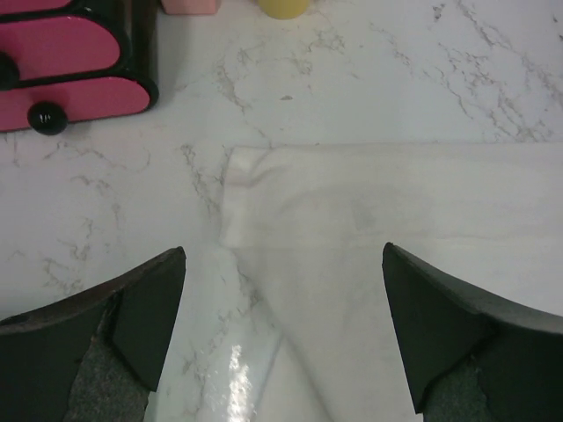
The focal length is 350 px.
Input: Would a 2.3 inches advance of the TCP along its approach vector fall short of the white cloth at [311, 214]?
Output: Yes
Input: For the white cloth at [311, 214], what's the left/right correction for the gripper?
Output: 1.0 inches right
